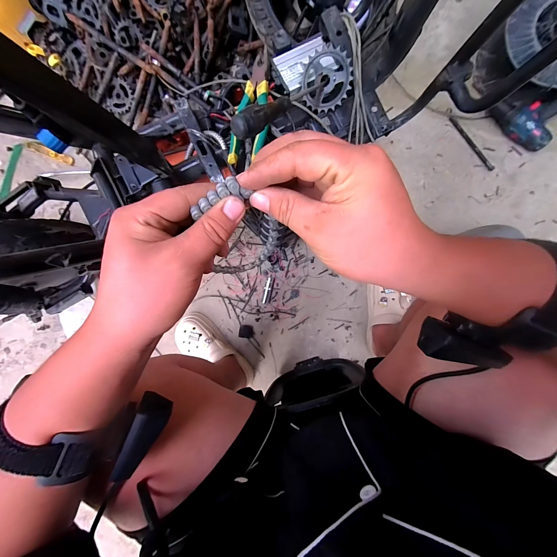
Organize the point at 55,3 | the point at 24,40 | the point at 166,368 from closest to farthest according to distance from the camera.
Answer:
1. the point at 166,368
2. the point at 55,3
3. the point at 24,40

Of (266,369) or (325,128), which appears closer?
(325,128)

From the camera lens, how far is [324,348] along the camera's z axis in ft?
2.499

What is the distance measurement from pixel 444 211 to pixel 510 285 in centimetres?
71.1

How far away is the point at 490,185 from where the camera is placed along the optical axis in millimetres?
754

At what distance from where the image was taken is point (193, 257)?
16.6 centimetres

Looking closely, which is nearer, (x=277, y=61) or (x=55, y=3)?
(x=277, y=61)

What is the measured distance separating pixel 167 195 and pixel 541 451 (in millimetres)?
423

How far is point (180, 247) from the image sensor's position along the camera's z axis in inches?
6.44

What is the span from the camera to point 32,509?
176 mm

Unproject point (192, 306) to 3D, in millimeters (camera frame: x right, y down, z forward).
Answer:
(-271, 88, 773)

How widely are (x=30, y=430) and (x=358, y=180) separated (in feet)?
0.883

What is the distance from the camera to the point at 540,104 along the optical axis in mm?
698

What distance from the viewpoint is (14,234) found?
0.425 metres

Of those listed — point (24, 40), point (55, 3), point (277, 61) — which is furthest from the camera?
point (24, 40)

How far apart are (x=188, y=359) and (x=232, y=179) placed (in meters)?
0.328

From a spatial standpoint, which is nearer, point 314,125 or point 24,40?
point 314,125

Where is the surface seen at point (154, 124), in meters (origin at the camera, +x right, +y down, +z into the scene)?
(-0.241, -0.298, 0.475)

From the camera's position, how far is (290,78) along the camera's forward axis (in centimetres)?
43.6

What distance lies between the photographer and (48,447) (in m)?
0.171

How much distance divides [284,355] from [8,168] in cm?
107.5

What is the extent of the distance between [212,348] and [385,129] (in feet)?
2.172

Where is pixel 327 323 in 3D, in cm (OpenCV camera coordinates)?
(15.2, 13.8, 76.1)
